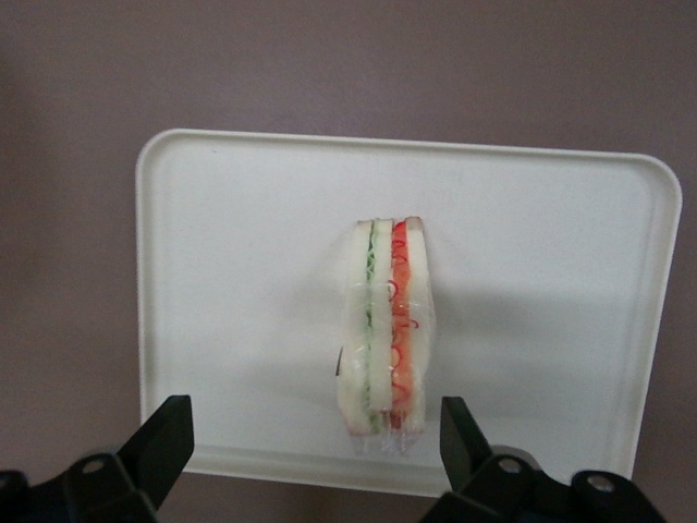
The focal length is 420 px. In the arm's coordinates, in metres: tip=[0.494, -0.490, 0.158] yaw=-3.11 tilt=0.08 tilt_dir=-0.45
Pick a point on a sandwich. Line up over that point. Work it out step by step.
Sandwich: at (386, 336)
Spot straight below the gripper: (340, 338)
Gap right in the picture: about 0.026 m
Gap up in the picture: about 0.003 m
Picture right, in the arm's axes = (cos(yaw), sin(yaw)) = (cos(-3.11), sin(-3.11)) = (-1.000, -0.032)
Picture up, in the arm's axes = (-sin(yaw), cos(yaw)) = (0.032, -1.000)
Move = gap right * picture right + gap up * picture up = 0.026 * (-1.000, -0.032) + 0.003 * (0.032, -1.000) = (-0.026, -0.004) m
Goal = tip + move = (0.494, -0.490) + (-0.026, -0.004) = (0.468, -0.494) m
Distance to move = sqrt((-0.026)^2 + (-0.004)^2) = 0.026 m
Already lined up (within 0.02 m)? 0.026 >= 0.02, so no
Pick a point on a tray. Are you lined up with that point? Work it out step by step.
Tray: at (218, 272)
Spot straight below the gripper: (340, 338)
Gap right in the picture: about -0.097 m
Gap up in the picture: about 0.030 m
Picture right, in the arm's axes = (cos(yaw), sin(yaw)) = (cos(-3.11), sin(-3.11)) = (-1.000, -0.032)
Picture up, in the arm's axes = (-sin(yaw), cos(yaw)) = (0.032, -1.000)
Move = gap right * picture right + gap up * picture up = -0.097 * (-1.000, -0.032) + 0.030 * (0.032, -1.000) = (0.098, -0.027) m
Goal = tip + move = (0.494, -0.490) + (0.098, -0.027) = (0.592, -0.517) m
Distance to move = sqrt(0.098^2 + (-0.027)^2) = 0.102 m
Lined up (within 0.02 m)? 0.102 >= 0.02, so no
